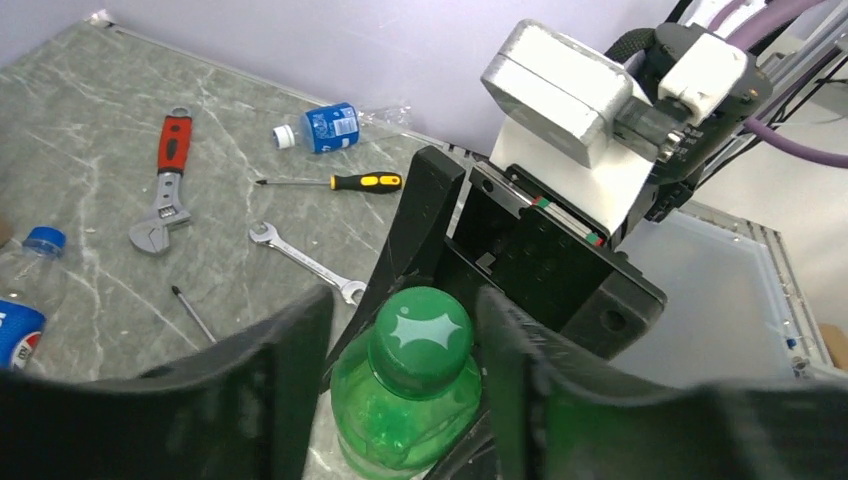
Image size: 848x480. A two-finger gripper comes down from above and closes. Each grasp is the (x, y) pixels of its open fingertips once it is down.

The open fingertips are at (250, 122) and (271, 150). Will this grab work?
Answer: No

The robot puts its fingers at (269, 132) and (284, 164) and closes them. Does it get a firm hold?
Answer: Yes

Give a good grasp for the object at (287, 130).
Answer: [[271, 150], [299, 146]]

